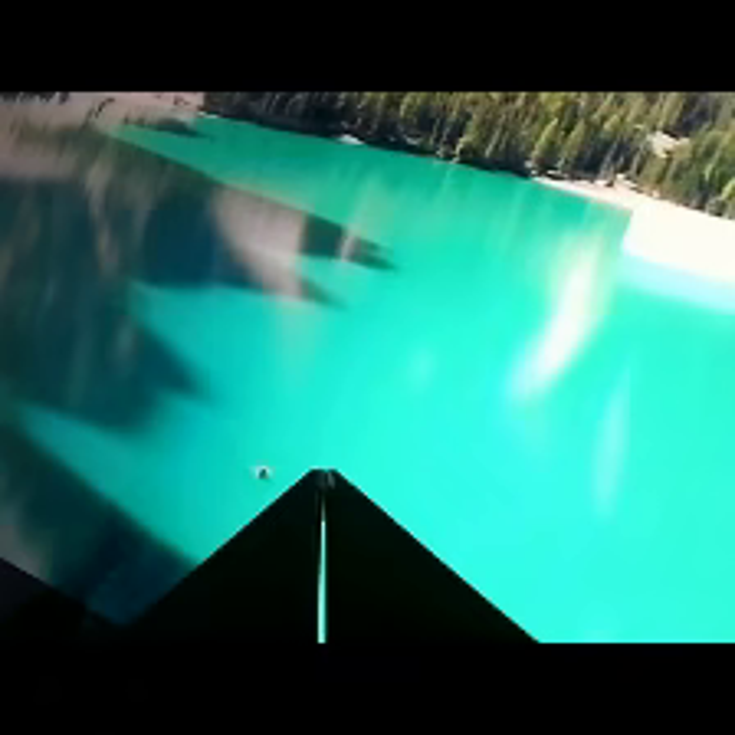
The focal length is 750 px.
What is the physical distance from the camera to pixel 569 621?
32.4 centimetres

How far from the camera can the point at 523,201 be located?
1.200ft

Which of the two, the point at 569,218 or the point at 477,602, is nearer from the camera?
the point at 477,602

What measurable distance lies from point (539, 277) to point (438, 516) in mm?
123

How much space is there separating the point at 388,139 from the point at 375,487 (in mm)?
183

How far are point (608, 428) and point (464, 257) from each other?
0.351 ft

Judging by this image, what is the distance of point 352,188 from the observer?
0.40 metres

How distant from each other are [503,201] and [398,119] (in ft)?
0.24

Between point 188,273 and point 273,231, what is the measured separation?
0.05 metres

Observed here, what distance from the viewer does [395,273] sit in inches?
14.92

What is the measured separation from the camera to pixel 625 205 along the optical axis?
0.35 meters

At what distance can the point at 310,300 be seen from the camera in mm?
390

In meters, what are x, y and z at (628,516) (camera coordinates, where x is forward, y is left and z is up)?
(0.325, -0.133, -0.047)

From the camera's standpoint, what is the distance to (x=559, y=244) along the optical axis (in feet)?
1.17

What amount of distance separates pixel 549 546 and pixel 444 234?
159 millimetres

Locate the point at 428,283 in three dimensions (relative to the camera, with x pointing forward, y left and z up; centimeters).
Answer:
(37.4, -5.4, 6.2)

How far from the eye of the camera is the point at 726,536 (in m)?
0.31

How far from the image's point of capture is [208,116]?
0.43m

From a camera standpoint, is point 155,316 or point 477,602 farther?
point 155,316

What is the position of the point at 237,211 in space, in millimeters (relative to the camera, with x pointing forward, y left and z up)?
(413, 45, 108)
